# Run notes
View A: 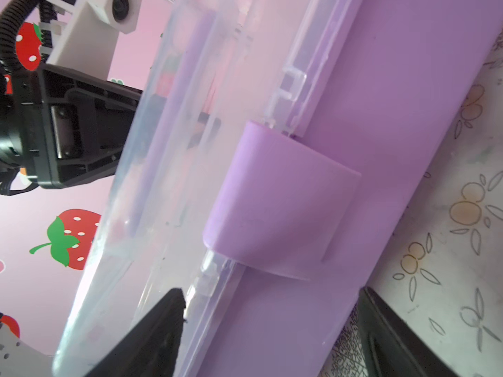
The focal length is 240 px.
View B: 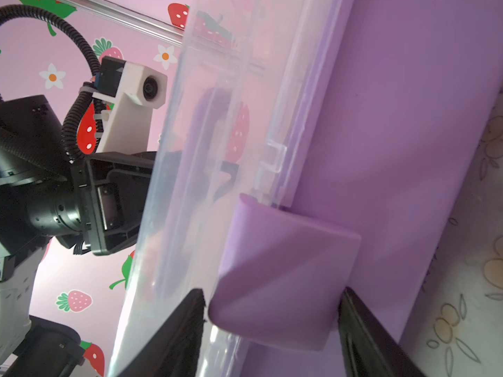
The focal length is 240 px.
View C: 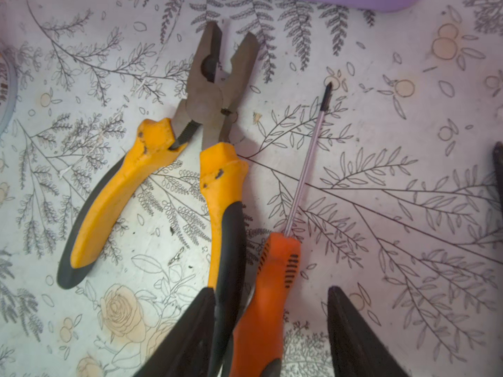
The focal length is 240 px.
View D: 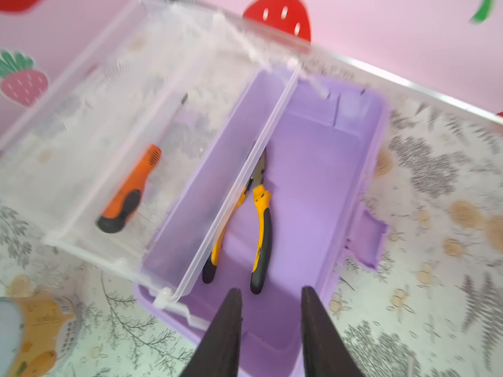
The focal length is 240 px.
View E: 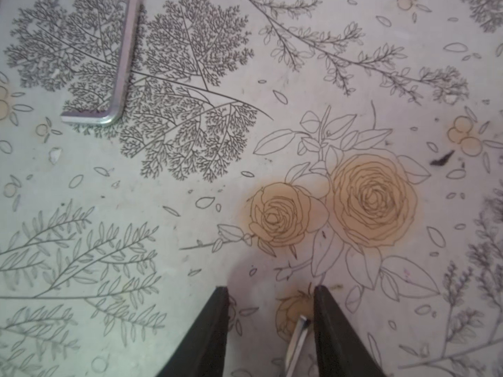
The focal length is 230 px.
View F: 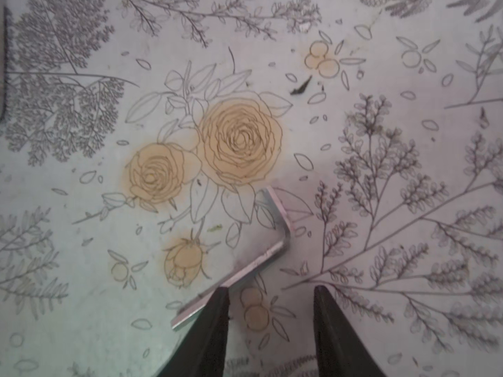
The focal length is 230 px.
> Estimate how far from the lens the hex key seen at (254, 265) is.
10.2 centimeters.
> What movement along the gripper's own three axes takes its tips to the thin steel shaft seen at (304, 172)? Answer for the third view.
That's 1.9 centimeters right, 3.2 centimeters up and 4.4 centimeters forward.
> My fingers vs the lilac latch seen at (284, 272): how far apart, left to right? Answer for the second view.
My estimate is 0.6 centimeters right.
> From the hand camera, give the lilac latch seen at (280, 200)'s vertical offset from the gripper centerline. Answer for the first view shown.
Just 3.7 centimeters up.
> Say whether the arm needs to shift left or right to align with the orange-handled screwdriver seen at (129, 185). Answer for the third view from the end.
I'm going with left.
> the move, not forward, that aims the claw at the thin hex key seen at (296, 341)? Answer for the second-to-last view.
Move 1.2 centimeters right and 1.6 centimeters down.
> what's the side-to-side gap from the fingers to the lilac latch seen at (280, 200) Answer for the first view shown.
Something like 0.5 centimeters right.
